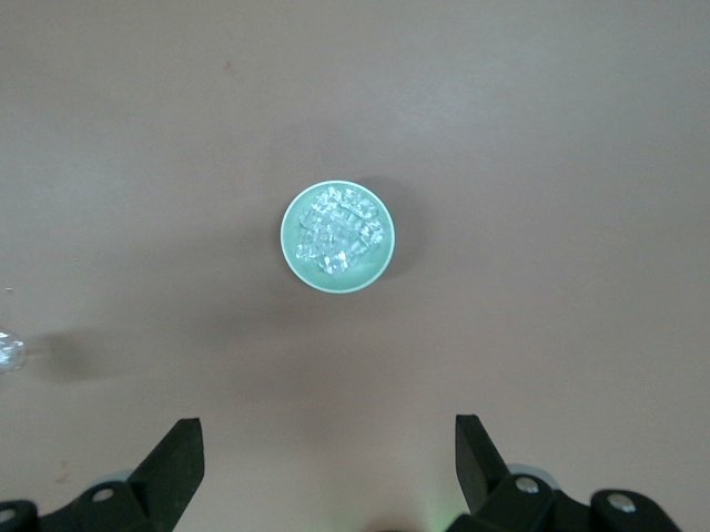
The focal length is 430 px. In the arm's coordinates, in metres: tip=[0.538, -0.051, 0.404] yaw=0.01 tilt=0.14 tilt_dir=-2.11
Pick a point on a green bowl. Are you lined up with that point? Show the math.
Green bowl: pixel (371, 266)
Spot straight below the gripper: (368, 245)
Offset right in the image: about 0.004 m
Offset up in the image: about -0.025 m
Image right, in the arm's axes = (cos(yaw), sin(yaw)) = (cos(0.01), sin(0.01)) = (1.000, 0.010)
Image up, in the arm's axes = (-sin(yaw), cos(yaw)) = (-0.010, 1.000)
Move = offset right * image right + offset up * image up = 0.004 * (1.000, 0.010) + (-0.025) * (-0.010, 1.000) = (0.004, -0.025) m
Target = tip + move = (0.538, -0.051) + (0.004, -0.025) = (0.542, -0.076) m
Length of the move = sqrt(0.004^2 + (-0.025)^2) = 0.025 m
Lined up (within 0.02 m)? 0.025 >= 0.02, so no
